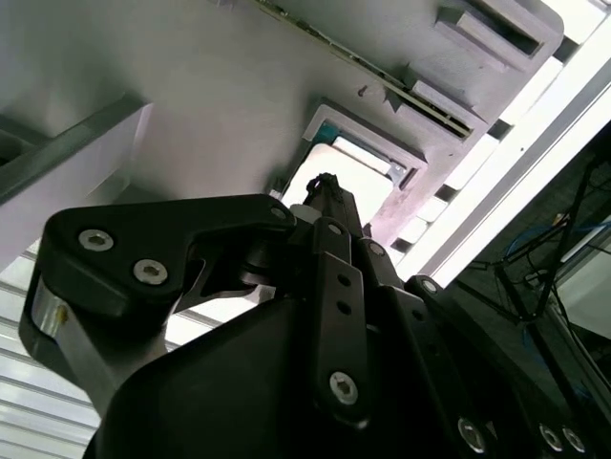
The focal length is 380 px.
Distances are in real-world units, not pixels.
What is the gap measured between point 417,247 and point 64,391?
322 mm

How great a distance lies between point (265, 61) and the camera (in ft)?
0.535

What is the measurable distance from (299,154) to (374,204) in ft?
0.145

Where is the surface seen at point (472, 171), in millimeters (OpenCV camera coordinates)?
(86, -28, 193)

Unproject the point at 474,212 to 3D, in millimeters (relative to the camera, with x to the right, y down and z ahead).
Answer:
(93, -8, 207)

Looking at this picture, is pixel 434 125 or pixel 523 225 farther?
pixel 523 225

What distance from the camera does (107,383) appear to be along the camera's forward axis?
0.064 m

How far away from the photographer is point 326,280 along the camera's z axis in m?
0.091

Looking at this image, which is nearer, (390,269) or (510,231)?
(390,269)

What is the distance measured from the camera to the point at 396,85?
0.144m

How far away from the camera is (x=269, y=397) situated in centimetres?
6.5

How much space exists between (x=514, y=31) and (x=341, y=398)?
0.142 m

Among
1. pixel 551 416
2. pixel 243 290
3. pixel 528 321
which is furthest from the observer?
pixel 528 321

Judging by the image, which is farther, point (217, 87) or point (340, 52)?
point (217, 87)

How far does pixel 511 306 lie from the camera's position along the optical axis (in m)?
1.118

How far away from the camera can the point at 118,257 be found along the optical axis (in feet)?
0.240

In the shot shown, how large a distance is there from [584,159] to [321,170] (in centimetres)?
117.5

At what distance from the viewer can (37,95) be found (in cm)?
17.7

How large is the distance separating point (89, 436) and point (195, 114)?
0.359 metres

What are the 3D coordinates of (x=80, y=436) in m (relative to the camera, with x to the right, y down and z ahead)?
(-0.220, 0.206, 0.368)

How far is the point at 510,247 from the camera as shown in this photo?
1.216 m

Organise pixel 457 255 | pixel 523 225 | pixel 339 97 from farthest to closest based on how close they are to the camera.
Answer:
1. pixel 523 225
2. pixel 457 255
3. pixel 339 97

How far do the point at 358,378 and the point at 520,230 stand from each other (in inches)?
51.22
